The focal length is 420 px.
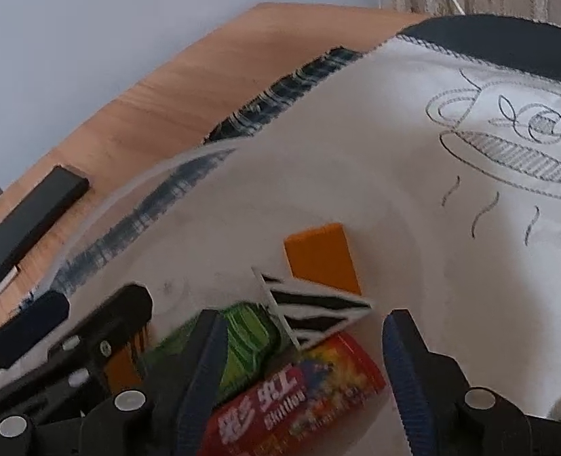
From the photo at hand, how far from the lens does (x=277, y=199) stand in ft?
0.862

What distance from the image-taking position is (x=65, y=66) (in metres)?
0.439

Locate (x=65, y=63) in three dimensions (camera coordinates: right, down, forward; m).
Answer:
(-0.268, -0.197, 0.437)

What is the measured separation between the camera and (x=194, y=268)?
0.803 ft

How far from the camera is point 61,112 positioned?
0.461m

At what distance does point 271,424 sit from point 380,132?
0.672 feet

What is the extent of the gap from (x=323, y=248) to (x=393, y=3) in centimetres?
63.3

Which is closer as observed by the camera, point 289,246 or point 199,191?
point 289,246

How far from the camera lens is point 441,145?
0.256 meters

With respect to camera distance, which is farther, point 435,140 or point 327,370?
point 435,140

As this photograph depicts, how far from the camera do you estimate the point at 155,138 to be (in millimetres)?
373

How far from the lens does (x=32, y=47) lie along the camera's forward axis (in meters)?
0.400

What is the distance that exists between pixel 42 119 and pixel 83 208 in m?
0.208

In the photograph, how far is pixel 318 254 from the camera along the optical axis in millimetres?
195

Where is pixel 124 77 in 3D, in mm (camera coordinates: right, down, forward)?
(-208, -195, 499)

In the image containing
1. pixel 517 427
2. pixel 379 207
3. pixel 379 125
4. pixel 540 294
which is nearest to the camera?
pixel 517 427

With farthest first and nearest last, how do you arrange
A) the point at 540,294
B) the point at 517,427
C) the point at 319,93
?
the point at 319,93 > the point at 540,294 > the point at 517,427

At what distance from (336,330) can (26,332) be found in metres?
0.149

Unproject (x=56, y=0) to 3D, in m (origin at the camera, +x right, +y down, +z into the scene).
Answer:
(-0.272, -0.265, 0.392)

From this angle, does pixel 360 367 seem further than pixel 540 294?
No

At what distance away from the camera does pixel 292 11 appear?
0.503 m

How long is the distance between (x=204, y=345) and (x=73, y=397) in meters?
0.041

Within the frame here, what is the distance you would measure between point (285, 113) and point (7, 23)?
35.7 cm
